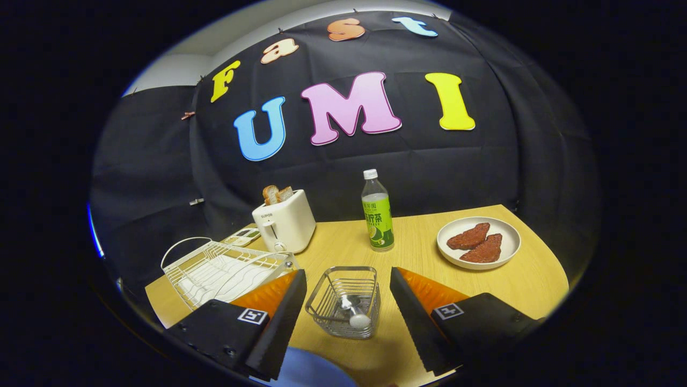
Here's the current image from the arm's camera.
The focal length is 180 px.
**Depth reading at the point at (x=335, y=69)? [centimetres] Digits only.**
50

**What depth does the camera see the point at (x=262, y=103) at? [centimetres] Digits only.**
61

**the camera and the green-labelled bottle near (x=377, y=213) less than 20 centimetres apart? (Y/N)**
N

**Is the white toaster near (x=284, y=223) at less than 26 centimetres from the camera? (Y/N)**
N

